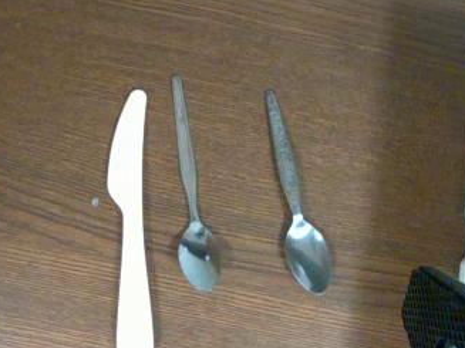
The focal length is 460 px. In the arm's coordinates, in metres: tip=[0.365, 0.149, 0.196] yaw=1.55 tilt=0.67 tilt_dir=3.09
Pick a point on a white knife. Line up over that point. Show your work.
White knife: at (124, 168)
Going straight down, the gripper lands at: (181, 252)
Offset right in the image ≈ -0.039 m
Offset up in the image ≈ 0.053 m
Image right, in the arm's axes = (cos(yaw), sin(yaw)) = (cos(1.55), sin(1.55)) = (0.021, 1.000)
Image up, in the arm's axes = (-sin(yaw), cos(yaw)) = (-1.000, 0.021)
Move = offset right × image right + offset up × image up = -0.039 × (0.021, 1.000) + 0.053 × (-1.000, 0.021) = (-0.054, -0.038) m
Target = tip + move = (0.365, 0.149) + (-0.054, -0.038) = (0.311, 0.111) m
Length of the move = √((-0.054)² + (-0.038)²) = 0.066 m
Lined up before the move (within 0.02 m)? 0.066 ≥ 0.02, so no
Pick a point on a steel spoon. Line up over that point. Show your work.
Steel spoon: at (307, 252)
Going straight down, the gripper lands at: (181, 252)
Offset right in the image ≈ 0.081 m
Offset up in the image ≈ 0.001 m
Image right, in the arm's axes = (cos(yaw), sin(yaw)) = (cos(1.55), sin(1.55)) = (0.021, 1.000)
Image up, in the arm's axes = (-sin(yaw), cos(yaw)) = (-1.000, 0.021)
Move = offset right × image right + offset up × image up = 0.081 × (0.021, 1.000) + 0.001 × (-1.000, 0.021) = (0.001, 0.081) m
Target = tip + move = (0.365, 0.149) + (0.001, 0.081) = (0.366, 0.230) m
Length of the move = √(0.001² + 0.081²) = 0.081 m
Lined up before the move (within 0.02 m)? 0.081 ≥ 0.02, so no
